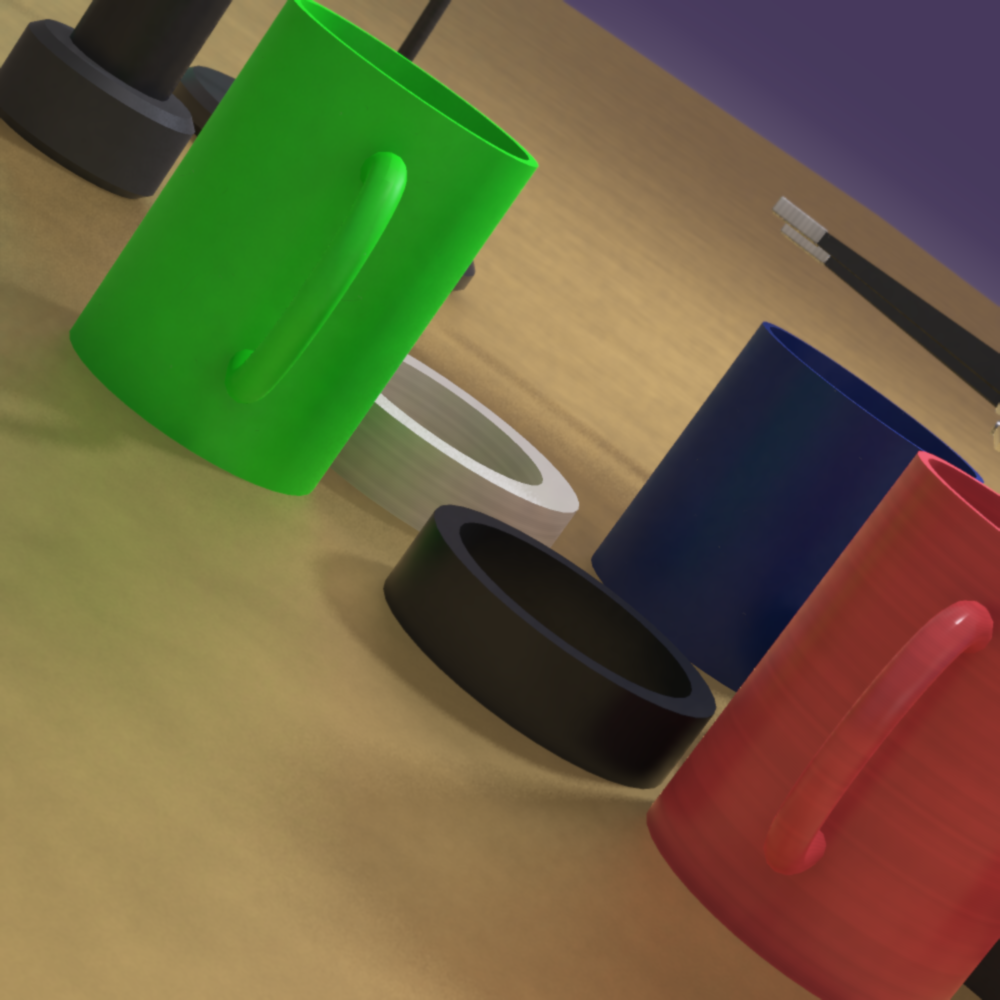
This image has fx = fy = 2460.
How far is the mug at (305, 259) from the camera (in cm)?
65.9
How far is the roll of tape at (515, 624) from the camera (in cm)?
64.5
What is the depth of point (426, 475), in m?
0.723
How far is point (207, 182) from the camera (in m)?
0.649
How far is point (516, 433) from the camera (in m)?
0.815
